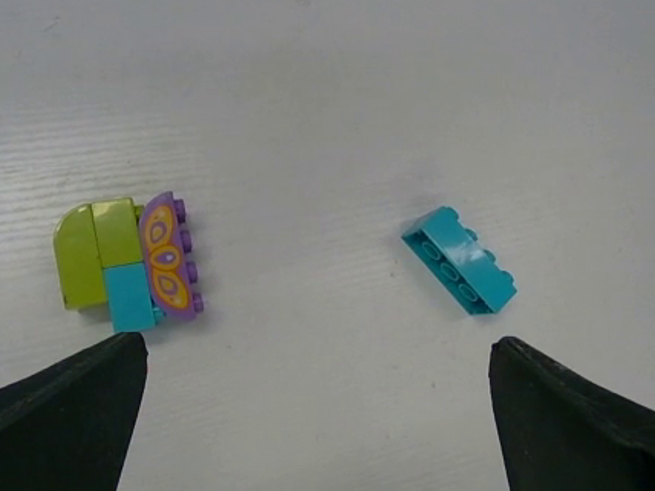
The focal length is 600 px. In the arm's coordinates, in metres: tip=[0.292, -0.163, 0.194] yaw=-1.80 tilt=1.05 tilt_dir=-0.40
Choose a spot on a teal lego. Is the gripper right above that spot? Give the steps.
Teal lego: pixel (452, 251)
Going straight down, the gripper lands at: (235, 357)
Gap right in the image ≈ 0.110 m
Gap up in the image ≈ 0.056 m
Image right, in the arm's axes = (cos(yaw), sin(yaw)) = (cos(-1.80), sin(-1.80)) = (-0.227, -0.974)
Image up, in the arm's axes = (-sin(yaw), cos(yaw)) = (0.974, -0.227)
Move = gap right × image right + gap up × image up = 0.110 × (-0.227, -0.974) + 0.056 × (0.974, -0.227) = (0.030, -0.120) m
New position = tip + move = (0.292, -0.163) + (0.030, -0.120) = (0.322, -0.283) m
Distance to move = √(0.030² + (-0.120)²) = 0.124 m
Lined up (within 0.02 m)? 0.124 ≥ 0.02, so no
